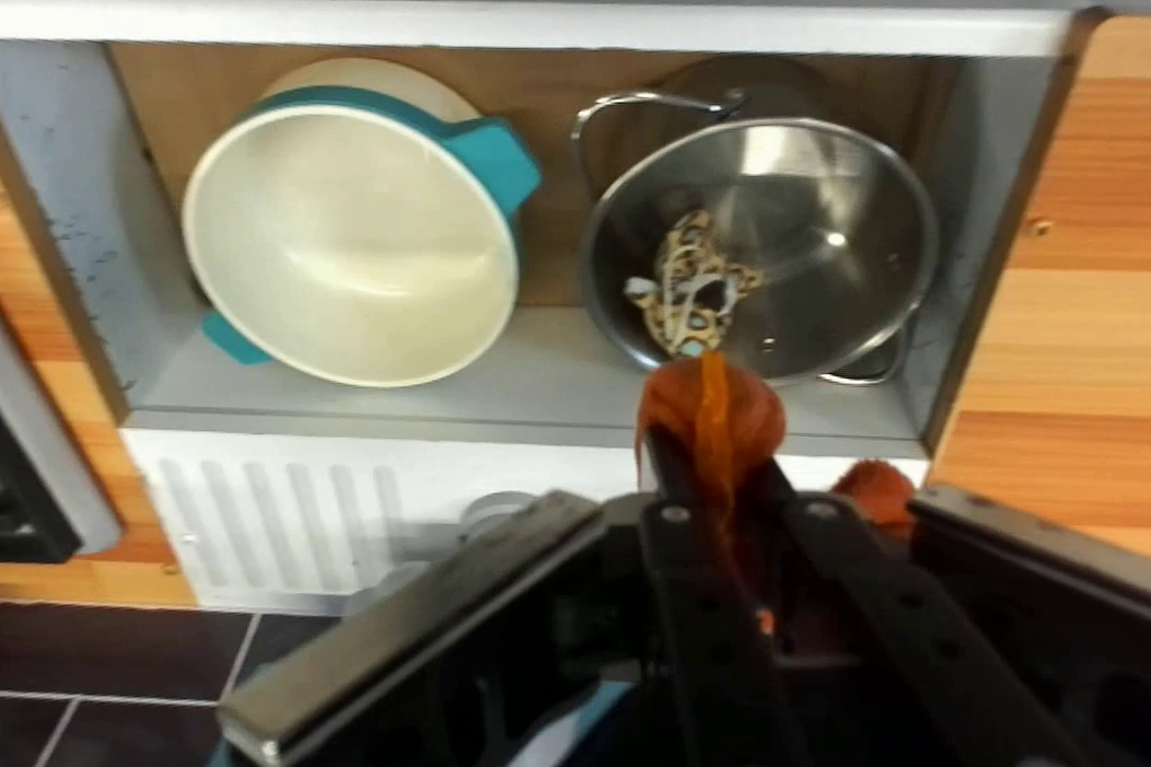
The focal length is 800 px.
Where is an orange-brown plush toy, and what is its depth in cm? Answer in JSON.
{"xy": [756, 405], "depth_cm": 15.6}
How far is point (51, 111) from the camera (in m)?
0.28
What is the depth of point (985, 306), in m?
0.27
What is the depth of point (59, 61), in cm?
28.4
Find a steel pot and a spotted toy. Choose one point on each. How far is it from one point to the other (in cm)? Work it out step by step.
Steel pot: at (832, 251), depth ~ 32.2 cm
Spotted toy: at (696, 283), depth ~ 32.4 cm
Difference in the image plane ~ 5.6 cm
Depth difference = 32.4 - 32.2 = 0.2 cm
Distance = sqrt(difference in the image plane**2 + depth difference**2) = sqrt(5.6**2 + 0.2**2) = 5.6 cm
